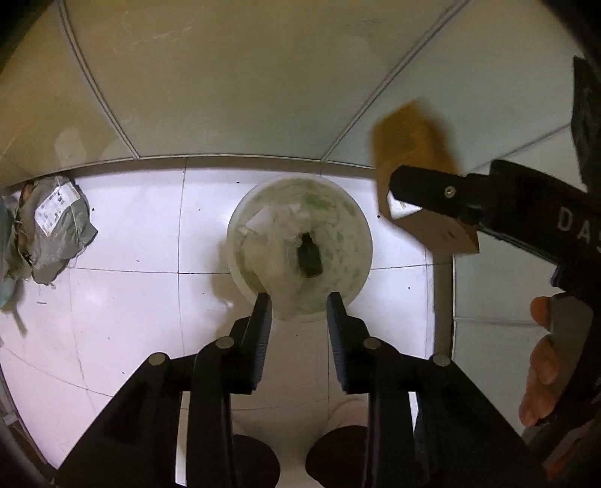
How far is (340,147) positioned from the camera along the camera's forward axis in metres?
0.395

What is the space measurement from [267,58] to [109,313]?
1.560 ft

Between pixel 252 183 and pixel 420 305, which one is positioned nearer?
pixel 252 183

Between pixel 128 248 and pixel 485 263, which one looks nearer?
pixel 128 248

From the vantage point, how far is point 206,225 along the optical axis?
387 millimetres

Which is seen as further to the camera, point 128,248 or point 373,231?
point 373,231

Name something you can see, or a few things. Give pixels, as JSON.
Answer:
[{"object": "bin", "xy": [301, 248]}]

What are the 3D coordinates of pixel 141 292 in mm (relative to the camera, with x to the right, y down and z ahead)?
(-283, 90, 331)

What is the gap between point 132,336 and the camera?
12.20 inches

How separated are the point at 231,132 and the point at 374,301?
42.0 cm

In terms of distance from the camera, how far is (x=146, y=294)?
334mm

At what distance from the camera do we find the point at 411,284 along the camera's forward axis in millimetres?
484

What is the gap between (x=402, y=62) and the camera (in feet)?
0.611

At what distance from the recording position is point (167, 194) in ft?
1.226

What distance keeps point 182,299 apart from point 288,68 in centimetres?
38.2

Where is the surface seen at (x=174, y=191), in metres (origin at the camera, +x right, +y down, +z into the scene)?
(-0.235, -0.094, 0.379)

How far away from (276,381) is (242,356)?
1.202 feet

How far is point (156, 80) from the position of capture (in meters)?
0.189
